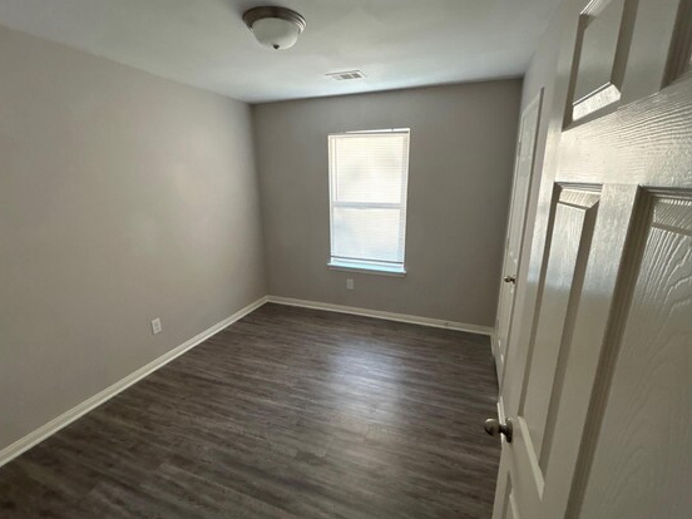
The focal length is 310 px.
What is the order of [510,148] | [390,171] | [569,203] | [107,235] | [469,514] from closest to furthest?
[569,203], [469,514], [107,235], [510,148], [390,171]

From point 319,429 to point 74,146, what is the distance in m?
2.39

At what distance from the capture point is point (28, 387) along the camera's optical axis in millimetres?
1888

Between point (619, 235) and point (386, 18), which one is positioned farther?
point (386, 18)

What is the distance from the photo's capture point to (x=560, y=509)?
54cm

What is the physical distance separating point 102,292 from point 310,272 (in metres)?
2.06

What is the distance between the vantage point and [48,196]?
6.24 feet

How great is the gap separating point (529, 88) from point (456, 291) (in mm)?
1857

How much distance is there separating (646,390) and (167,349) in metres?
3.19

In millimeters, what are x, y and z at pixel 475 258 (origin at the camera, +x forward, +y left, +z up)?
(3124, -1286, 3)

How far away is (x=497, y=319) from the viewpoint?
9.77 feet

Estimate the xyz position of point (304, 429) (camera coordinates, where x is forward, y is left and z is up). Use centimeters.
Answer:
(201, 27, -109)

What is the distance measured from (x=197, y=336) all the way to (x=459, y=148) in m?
3.10

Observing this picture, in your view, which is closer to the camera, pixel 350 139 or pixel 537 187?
pixel 537 187

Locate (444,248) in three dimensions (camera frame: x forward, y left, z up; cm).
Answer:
(321, -100, 11)

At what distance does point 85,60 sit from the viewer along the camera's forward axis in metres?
2.03

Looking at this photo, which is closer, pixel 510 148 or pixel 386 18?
pixel 386 18

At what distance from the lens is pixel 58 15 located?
1.57 m

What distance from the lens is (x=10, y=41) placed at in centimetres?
170

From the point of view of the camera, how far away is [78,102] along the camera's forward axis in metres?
2.02

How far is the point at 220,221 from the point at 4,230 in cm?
167

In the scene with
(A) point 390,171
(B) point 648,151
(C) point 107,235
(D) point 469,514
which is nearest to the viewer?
(B) point 648,151

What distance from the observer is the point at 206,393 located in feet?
7.79
